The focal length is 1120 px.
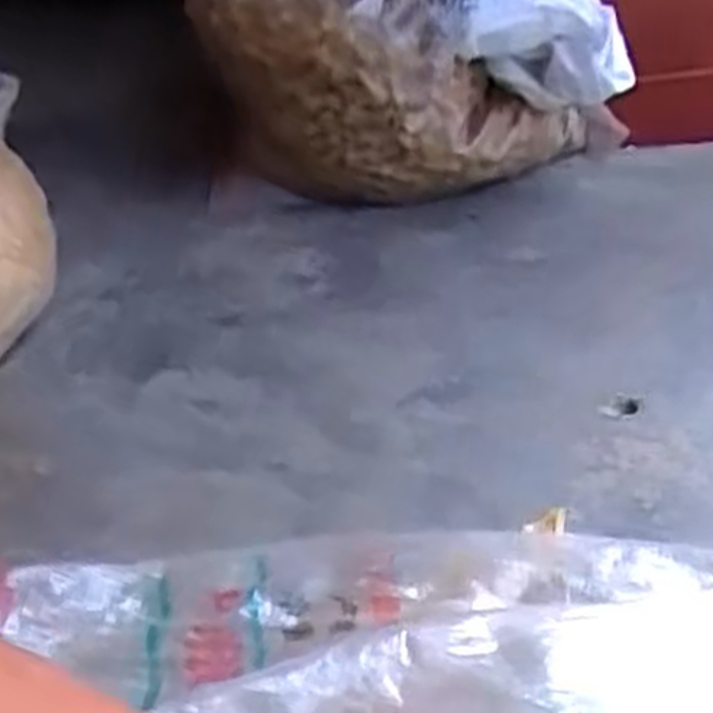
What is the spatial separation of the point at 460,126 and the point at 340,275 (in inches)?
9.24

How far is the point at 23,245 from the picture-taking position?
1186mm

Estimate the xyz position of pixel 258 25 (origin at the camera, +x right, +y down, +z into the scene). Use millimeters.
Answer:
(-115, -392, 1367)

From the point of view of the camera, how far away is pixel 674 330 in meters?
1.188

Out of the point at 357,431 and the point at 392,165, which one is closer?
the point at 357,431

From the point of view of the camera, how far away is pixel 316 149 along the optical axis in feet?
4.469

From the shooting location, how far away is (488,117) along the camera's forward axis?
4.619 ft

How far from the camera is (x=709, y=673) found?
76.1cm

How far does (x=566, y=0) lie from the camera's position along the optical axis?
124.0cm

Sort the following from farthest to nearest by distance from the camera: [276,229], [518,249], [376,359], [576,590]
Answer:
[276,229] → [518,249] → [376,359] → [576,590]

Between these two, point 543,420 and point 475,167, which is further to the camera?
point 475,167

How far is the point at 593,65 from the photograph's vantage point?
4.211ft

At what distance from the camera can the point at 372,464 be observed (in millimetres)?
1024

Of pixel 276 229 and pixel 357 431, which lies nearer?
pixel 357 431

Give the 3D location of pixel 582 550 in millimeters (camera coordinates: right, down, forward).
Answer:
(183, 157, 893)

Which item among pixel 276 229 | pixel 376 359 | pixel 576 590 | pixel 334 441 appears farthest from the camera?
pixel 276 229

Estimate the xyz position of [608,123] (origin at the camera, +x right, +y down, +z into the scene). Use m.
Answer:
(0.319, -0.294, 1.422)

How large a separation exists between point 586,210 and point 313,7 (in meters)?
0.405

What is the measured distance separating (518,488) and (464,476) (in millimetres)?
50

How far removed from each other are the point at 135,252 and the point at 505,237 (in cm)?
44.3

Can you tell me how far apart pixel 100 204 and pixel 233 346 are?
0.370 meters

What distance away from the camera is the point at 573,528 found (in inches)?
36.33

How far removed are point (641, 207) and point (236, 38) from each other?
1.743 ft
